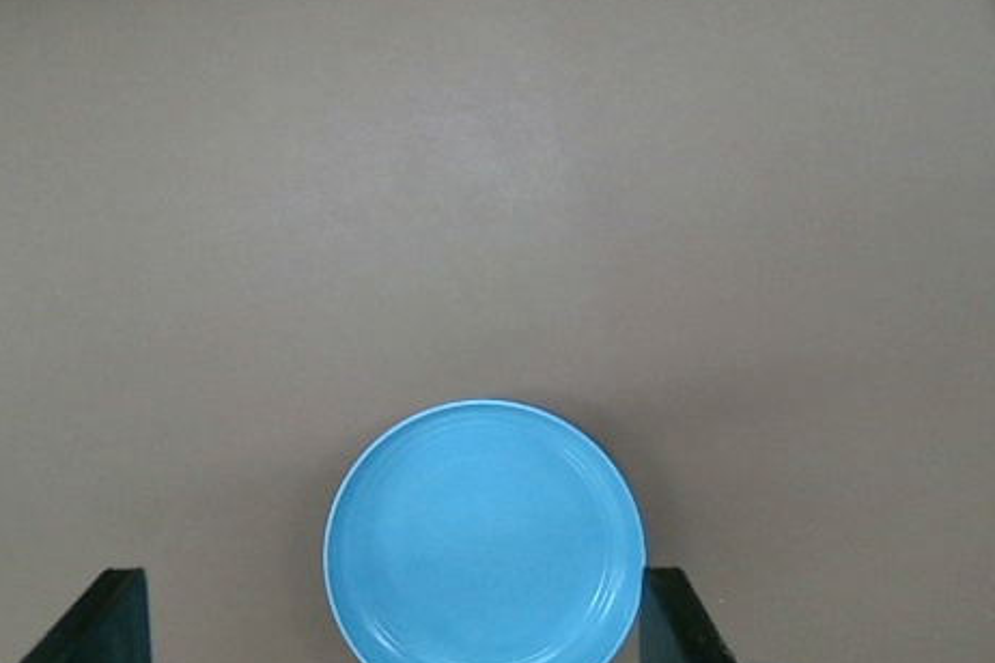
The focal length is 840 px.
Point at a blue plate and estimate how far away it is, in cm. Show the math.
Pixel: (483, 541)
Edges: (326, 559), (642, 559)
Size in pixels = 642 - 326 = 316 px
Real size ≈ 19.6 cm
Distance = focal length * real size / size in pixels = 840 * 19.6 / 316 = 52.1 cm
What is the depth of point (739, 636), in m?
0.531
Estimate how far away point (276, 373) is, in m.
0.539
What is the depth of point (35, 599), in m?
0.544
